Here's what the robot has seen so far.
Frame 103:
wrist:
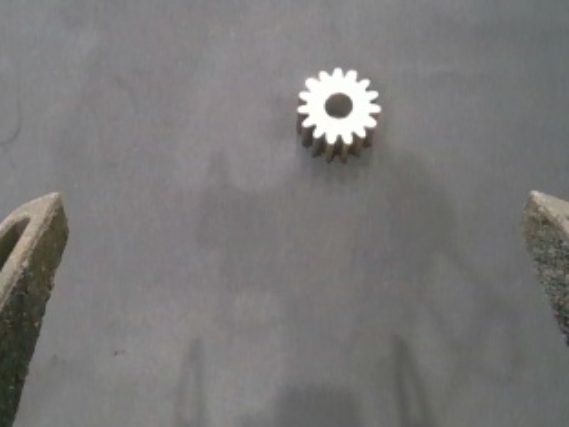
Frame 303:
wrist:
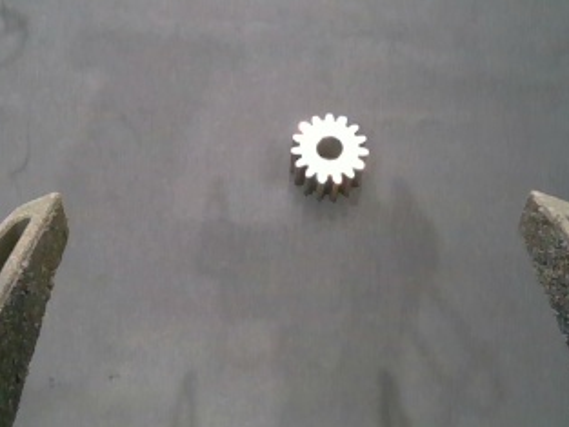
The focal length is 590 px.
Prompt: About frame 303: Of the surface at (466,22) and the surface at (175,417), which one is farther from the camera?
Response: The surface at (466,22)

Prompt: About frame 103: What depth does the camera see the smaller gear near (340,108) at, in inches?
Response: 12.4 in

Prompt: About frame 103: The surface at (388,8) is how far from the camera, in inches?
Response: 13.8 in

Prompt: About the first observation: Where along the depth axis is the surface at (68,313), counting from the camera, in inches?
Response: 12.0 in

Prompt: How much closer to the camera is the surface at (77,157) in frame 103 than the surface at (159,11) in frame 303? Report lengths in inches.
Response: 2.4 in

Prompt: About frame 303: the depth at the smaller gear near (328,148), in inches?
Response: 13.2 in

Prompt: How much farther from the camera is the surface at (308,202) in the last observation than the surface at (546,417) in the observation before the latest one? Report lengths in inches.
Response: 2.1 in

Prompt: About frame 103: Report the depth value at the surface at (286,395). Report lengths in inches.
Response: 11.6 in

